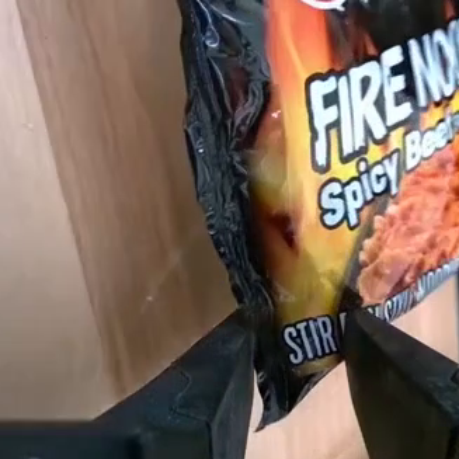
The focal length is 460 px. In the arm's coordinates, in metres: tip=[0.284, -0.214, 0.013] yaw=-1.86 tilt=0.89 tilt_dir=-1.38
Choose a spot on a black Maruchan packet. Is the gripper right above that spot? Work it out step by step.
Black Maruchan packet: at (347, 128)
Where the gripper would land: (304, 335)
Offset right in the image ≈ 0.000 m
Offset up in the image ≈ 0.048 m
Image right, in the arm's axes = (cos(yaw), sin(yaw)) = (cos(-1.86), sin(-1.86)) = (-0.285, -0.958)
Image up, in the arm's axes = (-sin(yaw), cos(yaw)) = (0.958, -0.285)
Move = offset right × image right + offset up × image up = 0.000 × (-0.285, -0.958) + 0.048 × (0.958, -0.285) = (0.046, -0.014) m
Target = tip + move = (0.284, -0.214) + (0.046, -0.014) = (0.330, -0.228) m
Distance to move = √(0.046² + (-0.014)²) = 0.048 m
Lined up (within 0.02 m)? 0.048 ≥ 0.02, so no
